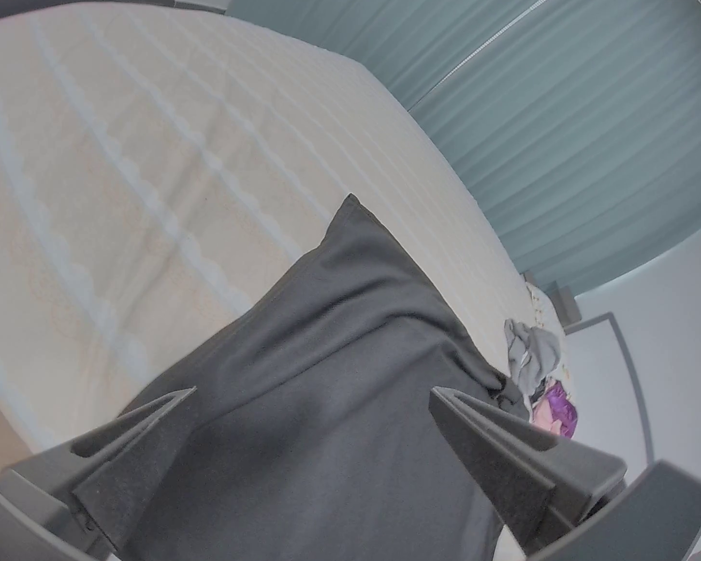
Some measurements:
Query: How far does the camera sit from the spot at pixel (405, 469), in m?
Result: 0.211 m
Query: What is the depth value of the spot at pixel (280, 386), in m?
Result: 0.158 m
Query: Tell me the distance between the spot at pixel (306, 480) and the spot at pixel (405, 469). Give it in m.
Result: 0.116 m
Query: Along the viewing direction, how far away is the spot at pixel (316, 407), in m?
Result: 0.172 m
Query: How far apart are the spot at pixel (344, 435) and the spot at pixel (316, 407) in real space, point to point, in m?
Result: 0.037 m
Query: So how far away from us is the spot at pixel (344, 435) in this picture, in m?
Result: 0.181 m
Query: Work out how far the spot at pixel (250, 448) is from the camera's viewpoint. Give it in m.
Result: 0.129 m
